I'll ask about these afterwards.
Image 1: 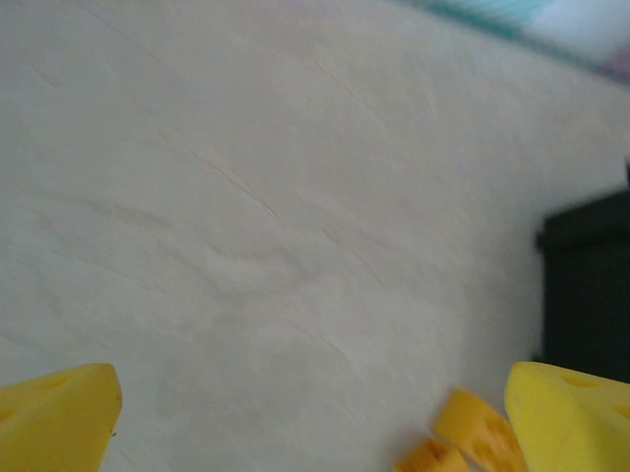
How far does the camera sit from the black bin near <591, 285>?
0.238 meters
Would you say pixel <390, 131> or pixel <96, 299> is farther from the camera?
pixel <390, 131>
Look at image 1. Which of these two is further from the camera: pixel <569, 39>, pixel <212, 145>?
pixel <569, 39>
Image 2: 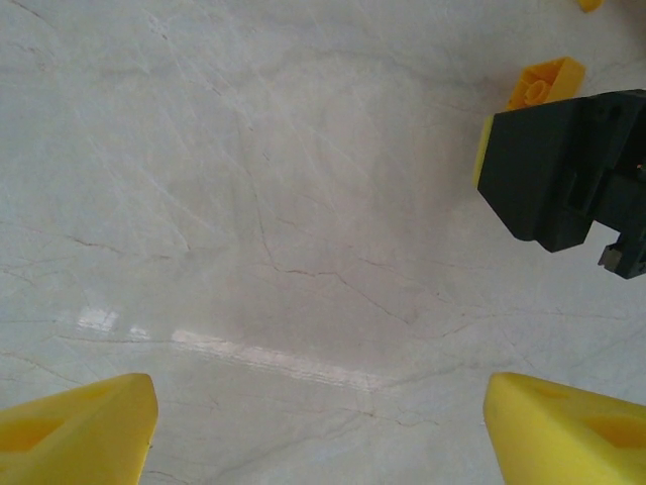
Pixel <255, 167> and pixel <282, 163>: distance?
0.014 meters
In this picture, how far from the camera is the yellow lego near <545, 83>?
0.202 meters
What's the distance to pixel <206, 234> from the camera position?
0.209 meters
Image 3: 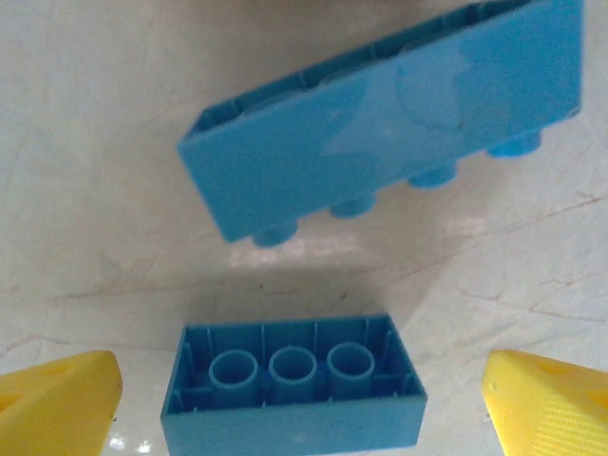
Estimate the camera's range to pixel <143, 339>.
0.113 meters
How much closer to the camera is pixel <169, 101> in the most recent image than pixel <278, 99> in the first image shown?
0.191 meters
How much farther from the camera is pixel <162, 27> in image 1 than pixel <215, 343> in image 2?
0.044 meters
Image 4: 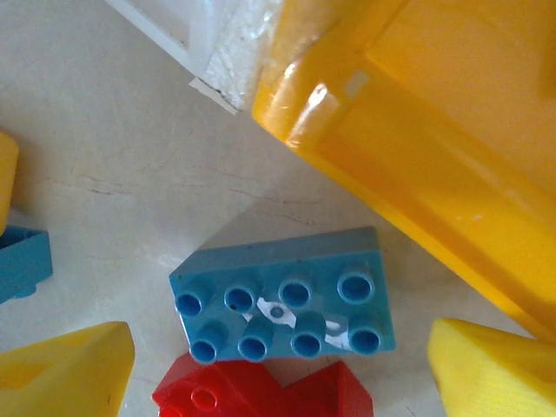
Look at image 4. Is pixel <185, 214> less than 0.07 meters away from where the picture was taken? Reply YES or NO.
NO
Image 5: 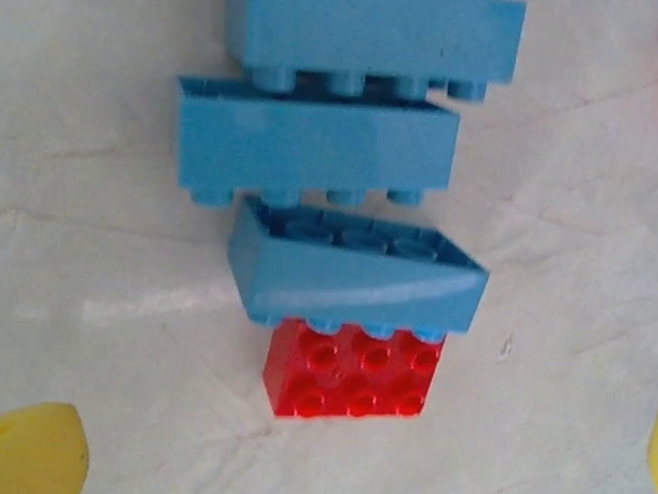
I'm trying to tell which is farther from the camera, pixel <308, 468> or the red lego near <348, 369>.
pixel <308, 468>
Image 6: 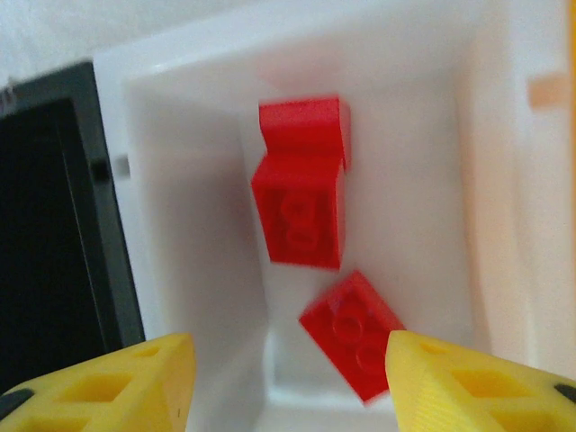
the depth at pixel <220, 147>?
0.161 meters
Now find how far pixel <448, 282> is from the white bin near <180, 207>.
0.121 meters
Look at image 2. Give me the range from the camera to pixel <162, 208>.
0.201 meters
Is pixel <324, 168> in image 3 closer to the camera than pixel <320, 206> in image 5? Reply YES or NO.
YES
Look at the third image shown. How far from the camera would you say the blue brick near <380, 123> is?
0.058 meters
